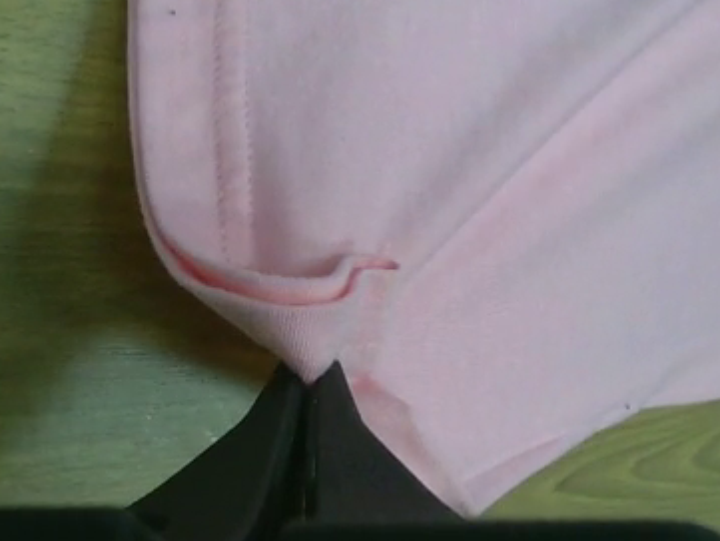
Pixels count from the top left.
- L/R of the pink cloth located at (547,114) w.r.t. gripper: Right.
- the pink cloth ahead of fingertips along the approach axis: 11.4 cm.
